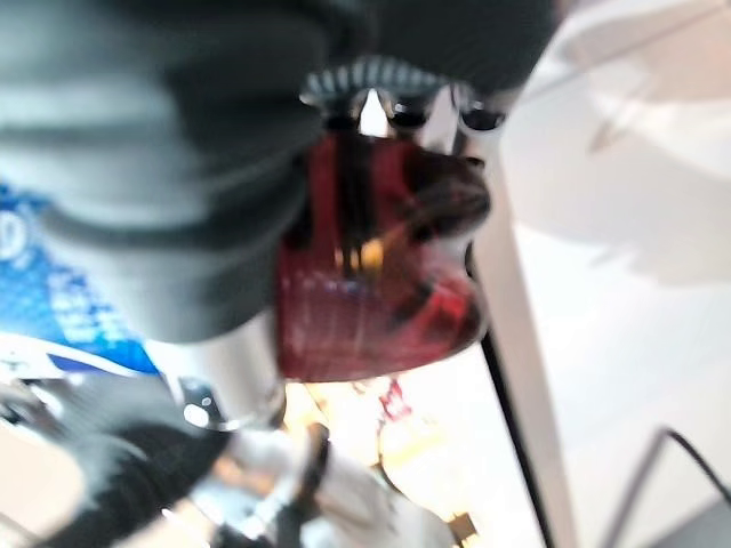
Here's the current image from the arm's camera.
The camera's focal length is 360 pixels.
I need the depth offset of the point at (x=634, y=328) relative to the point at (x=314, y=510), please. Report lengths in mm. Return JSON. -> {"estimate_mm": 277}
